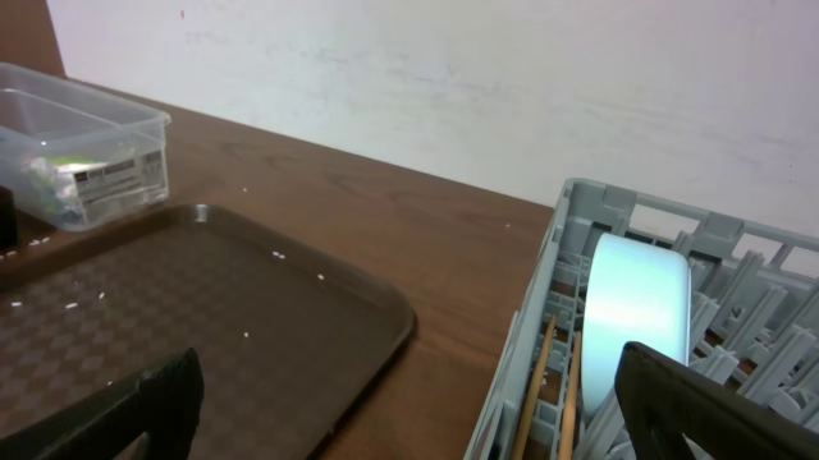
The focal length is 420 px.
Up or down in image to aim the gripper at the thin wooden chopstick seen at (570, 409)	down
axial distance tip to the white bowl seen at (637, 295)	11.9 cm
remaining gripper advance to the thin wooden chopstick seen at (570, 409)	12.7 cm
the white bowl seen at (637, 295) side relative to gripper (left/right)	right
the thin wooden chopstick seen at (570, 409) offset left or right of the gripper	10.8 cm right
